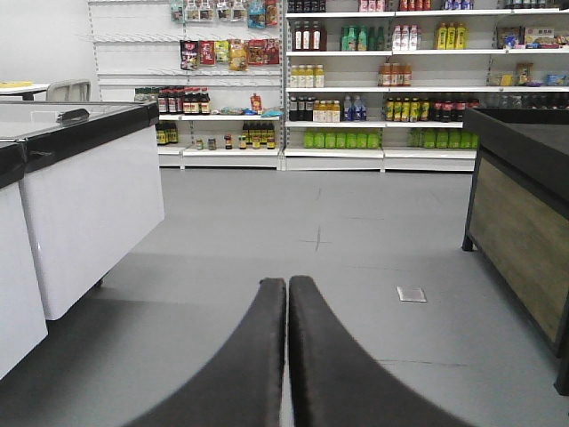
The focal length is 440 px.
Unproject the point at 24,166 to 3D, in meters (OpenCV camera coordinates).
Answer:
(-0.605, -0.077, 1.044)

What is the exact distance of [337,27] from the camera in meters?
3.898

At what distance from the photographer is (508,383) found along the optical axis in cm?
143.7

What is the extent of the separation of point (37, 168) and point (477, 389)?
4.743ft

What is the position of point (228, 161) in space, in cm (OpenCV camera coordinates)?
(-49.6, -34.7, 401.4)

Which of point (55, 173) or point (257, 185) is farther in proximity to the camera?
point (257, 185)

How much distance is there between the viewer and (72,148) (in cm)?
125.2

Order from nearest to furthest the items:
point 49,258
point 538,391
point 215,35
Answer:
point 49,258, point 538,391, point 215,35

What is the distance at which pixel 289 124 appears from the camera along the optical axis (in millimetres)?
3939

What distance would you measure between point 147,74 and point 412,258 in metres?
3.124

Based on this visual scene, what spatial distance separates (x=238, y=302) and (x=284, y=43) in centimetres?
283.2

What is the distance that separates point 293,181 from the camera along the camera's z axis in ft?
11.898

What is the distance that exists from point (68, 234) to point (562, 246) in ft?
4.916

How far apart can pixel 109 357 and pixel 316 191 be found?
6.840 feet

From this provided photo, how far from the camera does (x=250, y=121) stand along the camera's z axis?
13.719 feet

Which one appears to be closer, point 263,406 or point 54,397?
point 263,406

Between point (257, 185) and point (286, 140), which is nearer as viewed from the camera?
point (257, 185)

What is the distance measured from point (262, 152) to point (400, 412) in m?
3.961

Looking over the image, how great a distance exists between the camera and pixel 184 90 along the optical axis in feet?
13.362

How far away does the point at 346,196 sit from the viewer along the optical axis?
326.9cm

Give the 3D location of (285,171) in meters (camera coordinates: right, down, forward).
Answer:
(0.030, -0.254, 3.951)

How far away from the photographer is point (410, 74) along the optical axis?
3833 millimetres

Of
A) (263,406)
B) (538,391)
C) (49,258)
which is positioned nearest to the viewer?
(263,406)
